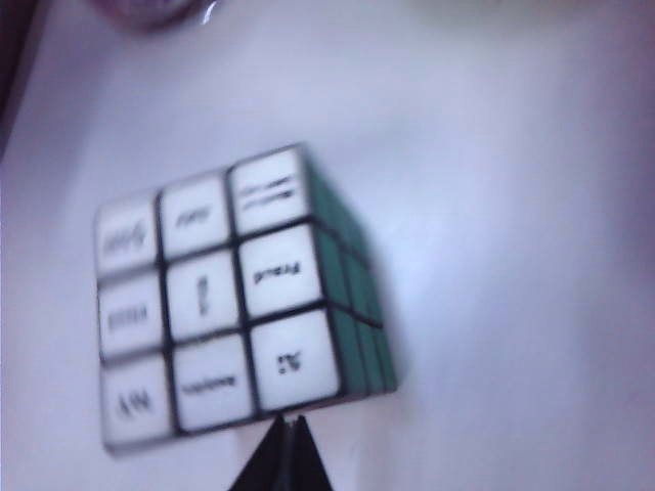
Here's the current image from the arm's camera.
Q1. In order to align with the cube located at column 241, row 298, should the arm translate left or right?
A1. left

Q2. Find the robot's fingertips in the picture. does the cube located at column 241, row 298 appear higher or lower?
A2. higher

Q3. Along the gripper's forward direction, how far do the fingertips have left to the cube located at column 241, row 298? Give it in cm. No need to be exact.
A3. approximately 2 cm

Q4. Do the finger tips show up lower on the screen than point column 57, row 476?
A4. no

